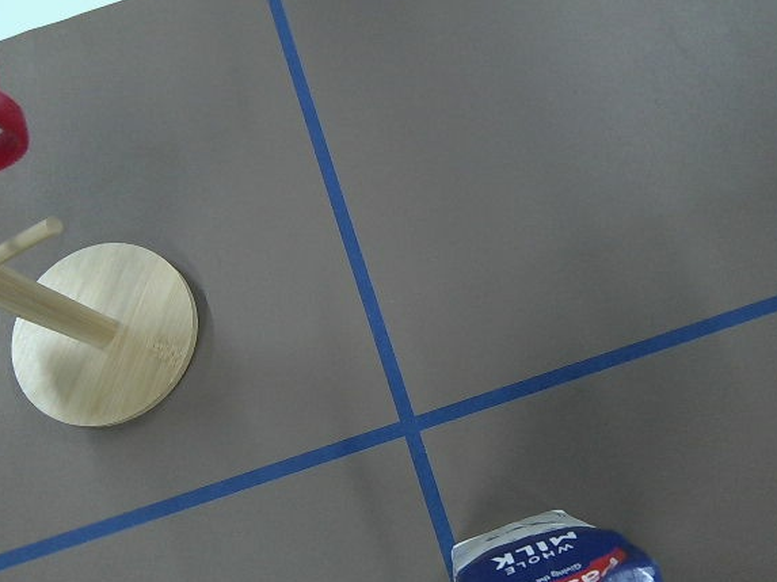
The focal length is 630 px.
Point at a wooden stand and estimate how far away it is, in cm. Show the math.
Location: (105, 334)
Endpoints: (12, 356), (175, 270)
Size in the image = sqrt((175 - 12)^2 + (356 - 270)^2) = 184 px
Real size: about 12.9 cm
Depth = focal length * real size / size in the image = 630 * 12.9 / 184 = 44.2 cm
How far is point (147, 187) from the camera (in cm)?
47.9
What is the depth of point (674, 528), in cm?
39.2
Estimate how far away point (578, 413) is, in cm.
41.5
